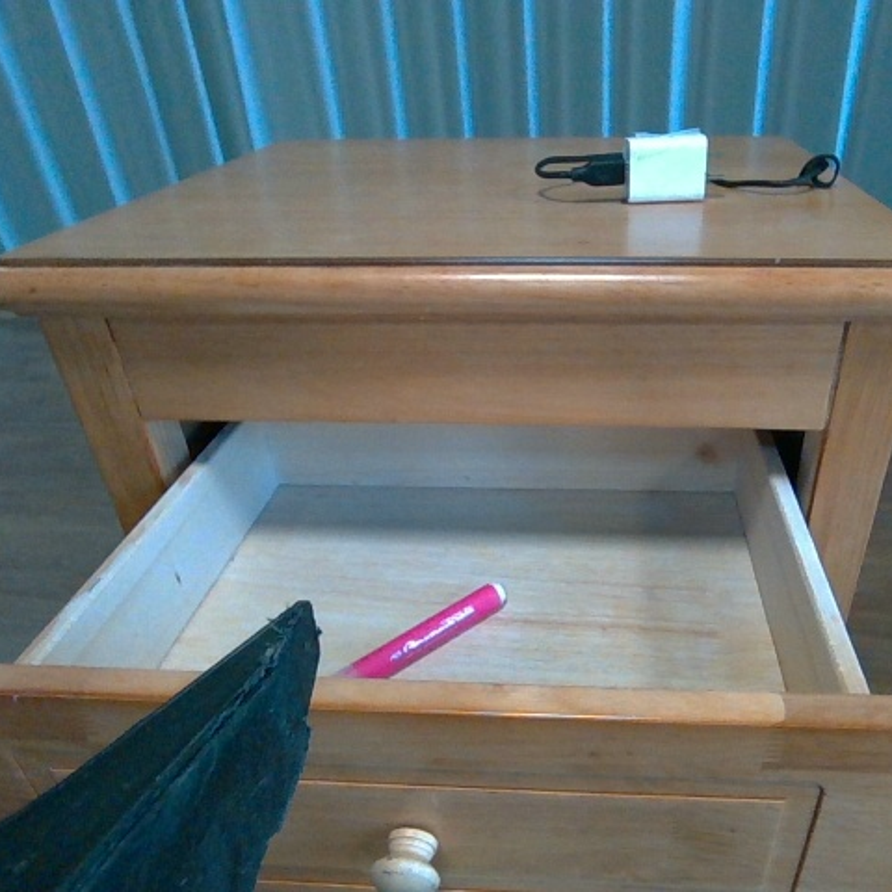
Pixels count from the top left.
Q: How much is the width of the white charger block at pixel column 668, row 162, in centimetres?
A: 4.8 cm
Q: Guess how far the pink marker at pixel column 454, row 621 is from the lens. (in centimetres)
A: 41.6 cm
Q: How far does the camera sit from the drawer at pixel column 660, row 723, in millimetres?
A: 238 mm
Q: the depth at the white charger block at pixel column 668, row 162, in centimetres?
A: 43.9 cm
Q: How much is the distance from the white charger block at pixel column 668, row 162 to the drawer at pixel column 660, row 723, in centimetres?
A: 33.1 cm
